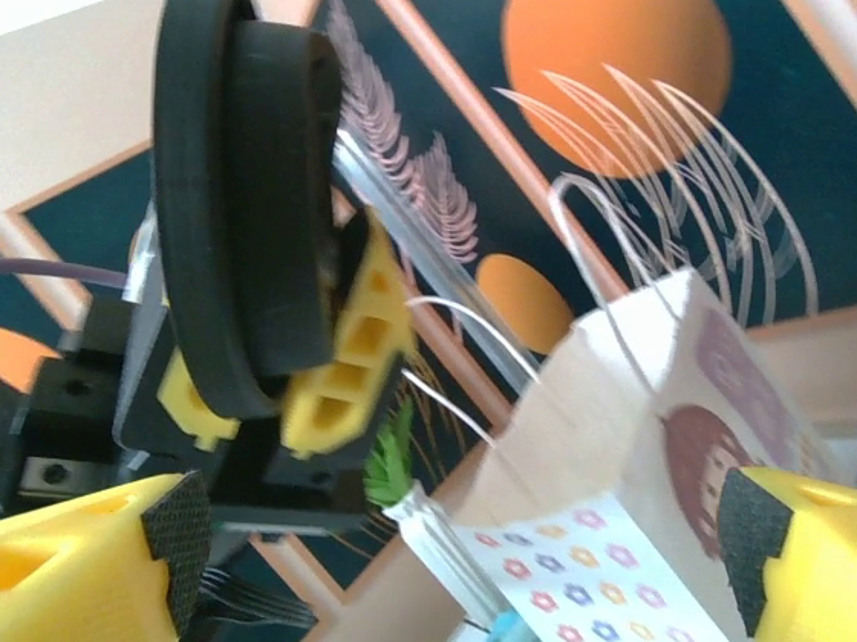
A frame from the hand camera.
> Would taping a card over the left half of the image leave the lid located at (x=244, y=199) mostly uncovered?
no
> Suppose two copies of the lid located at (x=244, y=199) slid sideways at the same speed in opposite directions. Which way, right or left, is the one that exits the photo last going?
right
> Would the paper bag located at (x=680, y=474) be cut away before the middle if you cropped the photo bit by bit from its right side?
yes
